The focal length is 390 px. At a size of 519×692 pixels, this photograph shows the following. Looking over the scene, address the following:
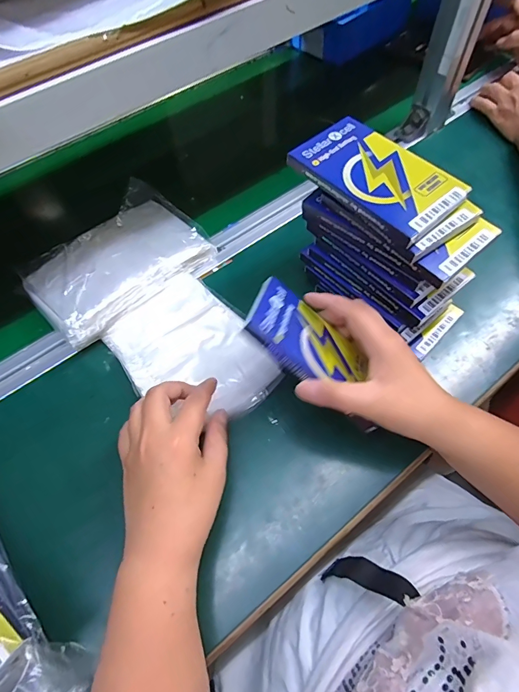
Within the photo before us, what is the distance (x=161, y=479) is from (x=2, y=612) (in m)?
0.127

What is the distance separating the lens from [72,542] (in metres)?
0.335

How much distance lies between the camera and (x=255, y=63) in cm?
71.5

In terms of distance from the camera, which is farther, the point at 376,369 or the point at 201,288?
the point at 201,288

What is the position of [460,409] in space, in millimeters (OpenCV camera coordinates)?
(157, 49, 307)

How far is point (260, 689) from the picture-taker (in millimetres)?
340

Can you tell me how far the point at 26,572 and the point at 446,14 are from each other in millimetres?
715

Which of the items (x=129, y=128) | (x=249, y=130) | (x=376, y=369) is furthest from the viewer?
(x=249, y=130)

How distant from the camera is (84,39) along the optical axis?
270mm

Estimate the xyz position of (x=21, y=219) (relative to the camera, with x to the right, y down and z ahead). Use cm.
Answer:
(-47.0, -25.1, 77.9)

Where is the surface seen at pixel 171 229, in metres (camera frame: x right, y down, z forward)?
(-0.102, -0.134, 0.453)

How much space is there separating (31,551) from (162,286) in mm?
270

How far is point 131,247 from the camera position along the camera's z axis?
1.411 feet

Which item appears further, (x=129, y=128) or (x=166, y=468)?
(x=129, y=128)

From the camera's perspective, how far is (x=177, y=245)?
0.436 meters

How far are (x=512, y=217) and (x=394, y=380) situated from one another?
1.103 feet

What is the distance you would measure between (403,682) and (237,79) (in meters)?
0.863

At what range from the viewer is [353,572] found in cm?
33.0

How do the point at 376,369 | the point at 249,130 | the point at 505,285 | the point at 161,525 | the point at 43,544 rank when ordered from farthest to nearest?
the point at 249,130 → the point at 505,285 → the point at 43,544 → the point at 376,369 → the point at 161,525

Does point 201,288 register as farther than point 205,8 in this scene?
Yes

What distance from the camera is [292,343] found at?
0.310 metres

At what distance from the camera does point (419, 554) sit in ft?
1.157

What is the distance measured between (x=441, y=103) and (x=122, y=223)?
1.528 ft
